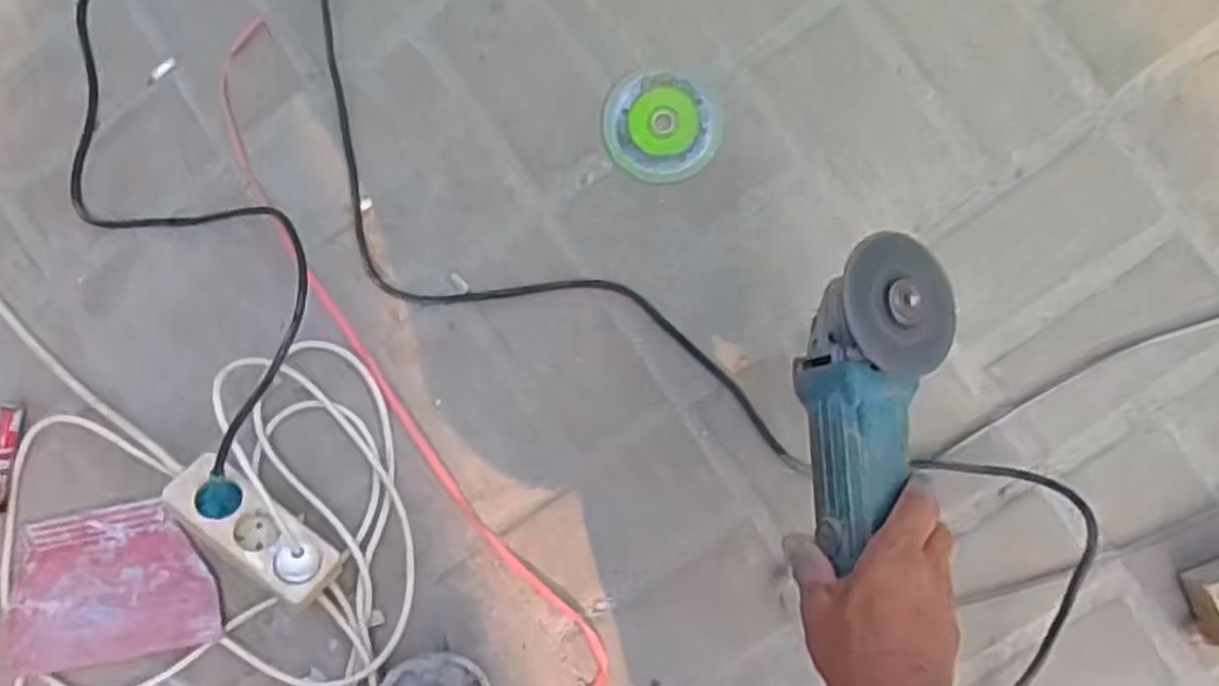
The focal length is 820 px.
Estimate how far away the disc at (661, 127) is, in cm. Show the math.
Edges: (600, 128), (721, 128)
True size ~ 10.5 cm
Size in pixels = 721 - 600 = 121 px
Depth = focal length * true size / size in pixels = 820 * 10.5 / 121 = 71.2 cm
